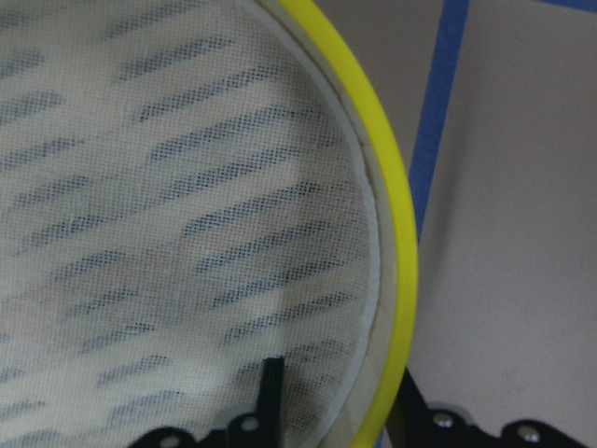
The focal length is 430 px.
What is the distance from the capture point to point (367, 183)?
0.146 meters

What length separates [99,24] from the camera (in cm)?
14.0

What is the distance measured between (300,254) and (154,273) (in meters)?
0.053

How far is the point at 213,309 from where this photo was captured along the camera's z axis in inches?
6.15

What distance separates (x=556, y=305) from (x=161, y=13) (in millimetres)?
193

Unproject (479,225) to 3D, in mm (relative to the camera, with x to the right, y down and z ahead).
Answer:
(73, 2, 180)

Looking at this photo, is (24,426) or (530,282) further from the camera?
(530,282)

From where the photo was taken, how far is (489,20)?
0.168 meters

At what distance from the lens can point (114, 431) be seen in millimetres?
160

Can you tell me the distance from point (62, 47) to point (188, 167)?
0.182 ft

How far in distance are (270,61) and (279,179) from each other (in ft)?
0.130

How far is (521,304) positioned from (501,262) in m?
0.021

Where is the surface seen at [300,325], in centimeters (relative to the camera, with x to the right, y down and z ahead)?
(-0.1, 3.8, 15.9)

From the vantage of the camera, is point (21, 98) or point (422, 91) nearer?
point (21, 98)

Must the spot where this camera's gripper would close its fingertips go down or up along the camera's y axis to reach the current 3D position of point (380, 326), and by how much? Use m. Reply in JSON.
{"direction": "up", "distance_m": 0.026}

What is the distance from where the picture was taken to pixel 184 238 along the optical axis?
152 millimetres

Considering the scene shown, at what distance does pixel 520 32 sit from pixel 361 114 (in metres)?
0.099

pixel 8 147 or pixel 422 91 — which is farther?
pixel 422 91

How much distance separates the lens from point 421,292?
0.602 feet

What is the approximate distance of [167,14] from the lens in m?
0.139

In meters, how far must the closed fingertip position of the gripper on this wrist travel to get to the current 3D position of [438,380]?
0.058

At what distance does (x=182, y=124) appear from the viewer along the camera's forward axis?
0.481 feet

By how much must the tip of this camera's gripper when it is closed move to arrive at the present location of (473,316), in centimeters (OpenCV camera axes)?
(6.2, -1.9, 2.6)

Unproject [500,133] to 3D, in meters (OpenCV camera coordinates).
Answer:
(0.080, -0.036, 0.175)

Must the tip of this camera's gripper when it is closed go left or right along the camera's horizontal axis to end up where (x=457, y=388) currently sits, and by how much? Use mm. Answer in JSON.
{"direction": "right", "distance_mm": 57}
